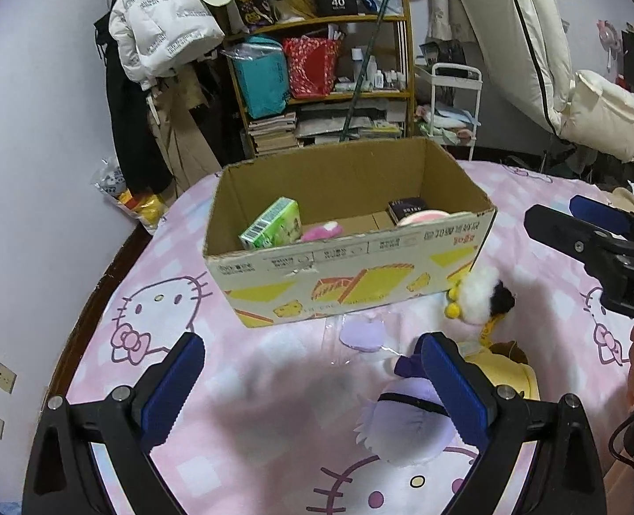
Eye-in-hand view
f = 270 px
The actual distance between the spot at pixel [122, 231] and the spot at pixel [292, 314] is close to 1173 millimetres.
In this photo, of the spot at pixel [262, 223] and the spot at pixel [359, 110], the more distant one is the spot at pixel [359, 110].
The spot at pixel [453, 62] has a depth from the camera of 647 millimetres.
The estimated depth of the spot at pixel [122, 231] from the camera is 1019 millimetres.
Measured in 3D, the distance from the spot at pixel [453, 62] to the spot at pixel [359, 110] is 465 millimetres.
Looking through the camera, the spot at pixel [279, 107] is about 933 millimetres away.
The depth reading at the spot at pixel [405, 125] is 1025 millimetres.
